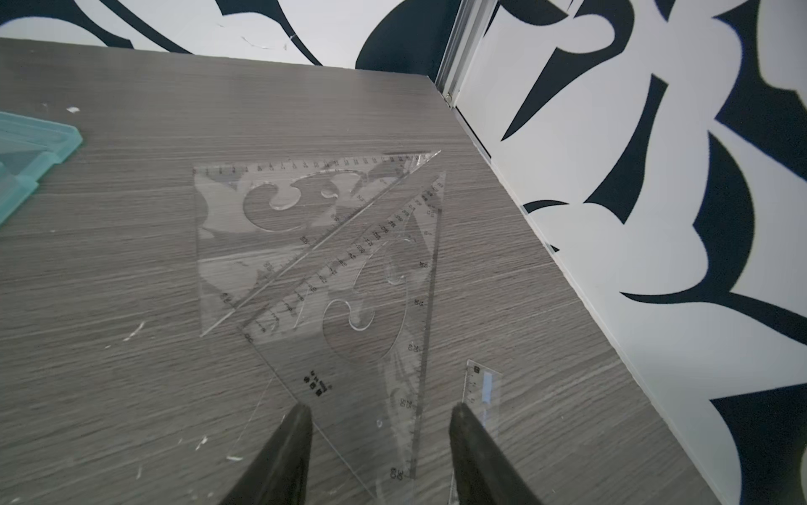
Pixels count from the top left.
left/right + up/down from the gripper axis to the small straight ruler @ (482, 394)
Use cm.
right by 6.0 cm; down by 7.2 cm
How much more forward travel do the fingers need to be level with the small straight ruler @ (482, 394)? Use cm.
approximately 6.6 cm
